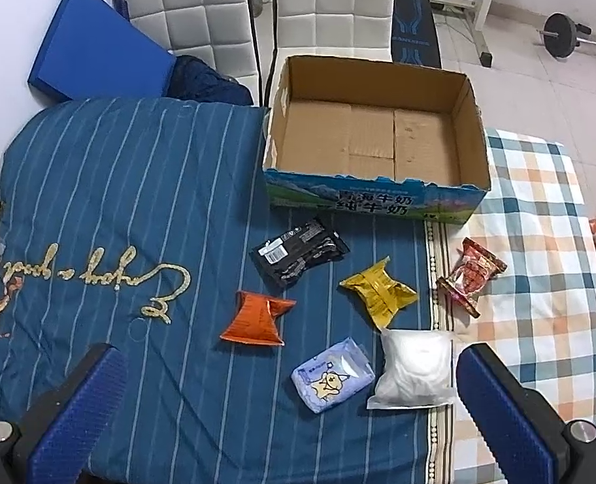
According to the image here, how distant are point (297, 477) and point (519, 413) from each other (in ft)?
1.550

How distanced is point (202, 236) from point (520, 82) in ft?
6.367

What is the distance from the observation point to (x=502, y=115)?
1.658 metres

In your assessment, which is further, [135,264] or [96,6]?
[96,6]

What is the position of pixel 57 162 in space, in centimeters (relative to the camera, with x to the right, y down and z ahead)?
(-44.5, -14.3, 63.7)

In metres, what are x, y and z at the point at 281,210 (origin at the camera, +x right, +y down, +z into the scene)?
(-0.026, -0.049, 0.634)

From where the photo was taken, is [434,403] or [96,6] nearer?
[434,403]

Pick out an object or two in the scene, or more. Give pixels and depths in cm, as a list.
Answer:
- blue striped cloth (156, 189): 64.8 cm
- checked cloth (536, 254): 58.9 cm
- red packet (471, 275): 55.5 cm
- yellow packet (379, 293): 54.2 cm
- pale blue tissue pack (331, 374): 50.5 cm
- black packet (301, 251): 59.1 cm

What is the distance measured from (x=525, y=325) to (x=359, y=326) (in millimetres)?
269

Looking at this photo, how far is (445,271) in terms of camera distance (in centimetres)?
58.7

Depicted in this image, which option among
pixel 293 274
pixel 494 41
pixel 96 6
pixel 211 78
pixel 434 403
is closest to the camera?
pixel 434 403

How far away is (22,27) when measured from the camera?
0.599m

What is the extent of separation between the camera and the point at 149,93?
0.989 m

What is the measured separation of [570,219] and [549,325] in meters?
0.213

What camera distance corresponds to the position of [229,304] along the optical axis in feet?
1.872

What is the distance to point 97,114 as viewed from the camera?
692mm

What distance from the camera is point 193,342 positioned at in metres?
0.547

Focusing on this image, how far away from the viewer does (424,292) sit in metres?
0.574
